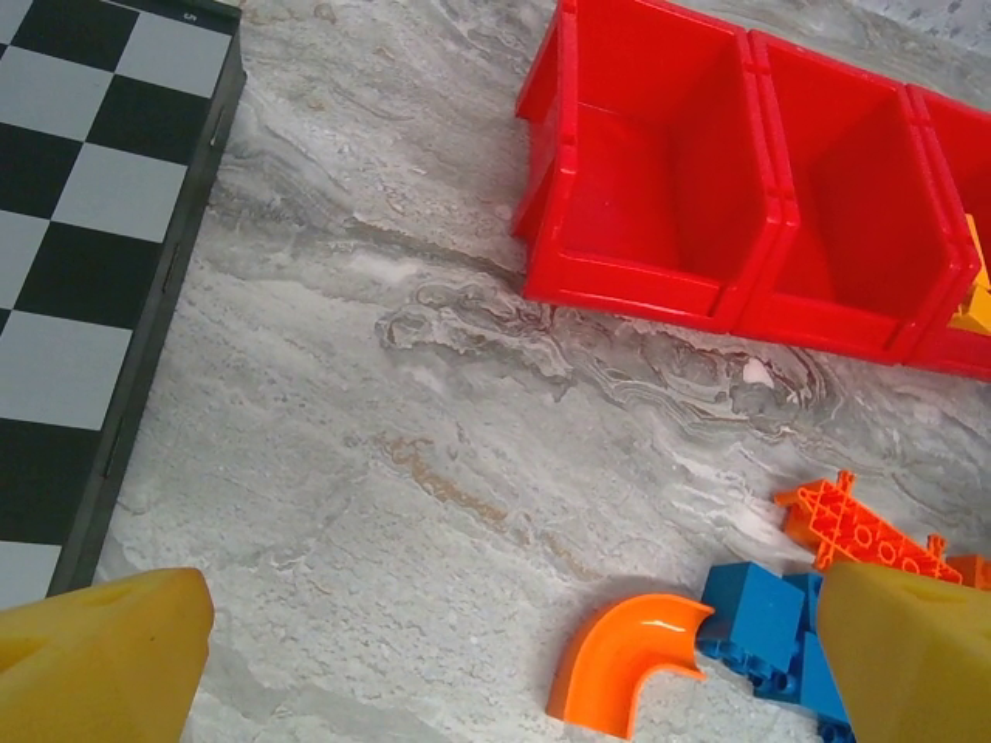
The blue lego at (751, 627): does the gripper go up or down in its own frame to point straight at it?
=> Down
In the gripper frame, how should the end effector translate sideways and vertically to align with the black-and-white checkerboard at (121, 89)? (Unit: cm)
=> 17.1 cm to the left, then 7.1 cm up
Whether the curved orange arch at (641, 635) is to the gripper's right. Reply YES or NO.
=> YES
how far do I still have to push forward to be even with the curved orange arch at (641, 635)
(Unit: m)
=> 0.128 m
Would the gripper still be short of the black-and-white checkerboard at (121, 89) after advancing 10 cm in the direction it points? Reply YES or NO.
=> YES
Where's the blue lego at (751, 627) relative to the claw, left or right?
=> Right
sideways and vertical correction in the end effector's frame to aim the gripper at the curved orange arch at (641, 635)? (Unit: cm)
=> 6.0 cm to the right, then 15.5 cm down
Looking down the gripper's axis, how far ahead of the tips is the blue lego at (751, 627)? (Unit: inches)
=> 5.0 in
